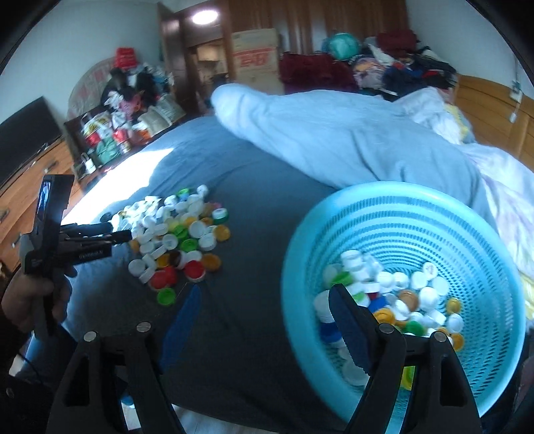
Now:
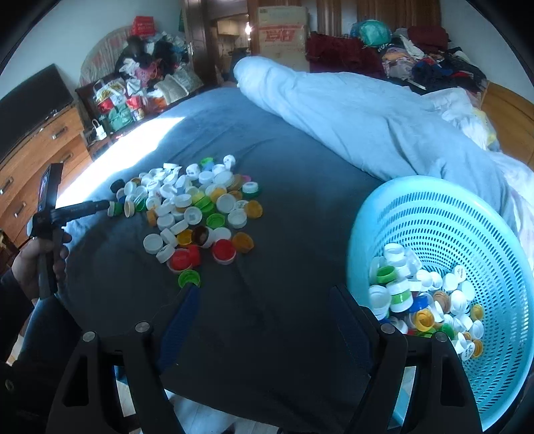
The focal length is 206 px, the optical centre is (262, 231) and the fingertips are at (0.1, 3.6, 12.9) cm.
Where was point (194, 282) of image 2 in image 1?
[169, 300]
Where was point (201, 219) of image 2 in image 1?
[177, 244]
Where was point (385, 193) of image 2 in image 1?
[336, 202]
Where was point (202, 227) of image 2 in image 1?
[177, 251]
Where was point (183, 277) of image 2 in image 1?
[161, 294]
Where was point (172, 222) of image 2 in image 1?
[152, 248]
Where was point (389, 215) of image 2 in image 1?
[342, 223]
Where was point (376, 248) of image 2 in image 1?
[331, 256]
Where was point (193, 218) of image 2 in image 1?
[170, 244]
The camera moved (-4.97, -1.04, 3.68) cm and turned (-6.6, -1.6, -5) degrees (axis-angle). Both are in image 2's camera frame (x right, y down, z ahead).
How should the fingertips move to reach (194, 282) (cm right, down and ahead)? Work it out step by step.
Same point in image 1: (169, 300)
Lens distortion: too large to triangulate
Estimated depth ≈ 25.7 cm
Right of the camera ≈ -9.1 cm
Down from the camera ≈ 6.8 cm
Offset = (right, down, depth) - fingertips = (-9.1, 6.8, 25.7) - (0.1, 3.6, 12.9) = (-9.2, 3.2, 12.8) cm
Would closing now pinch that exact spot? no
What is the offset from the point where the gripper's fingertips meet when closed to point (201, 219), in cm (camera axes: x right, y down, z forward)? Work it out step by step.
Same point in image 1: (177, 244)
Lens distortion: too large to triangulate
Estimated depth ≈ 33.3 cm
Right of the camera ≈ -10.2 cm
Down from the camera ≈ -2.0 cm
Offset = (right, down, depth) - fingertips = (-10.2, -2.0, 33.3) - (0.1, 3.6, 12.9) = (-10.3, -5.6, 20.4) cm
Would closing now pinch that exact spot? no
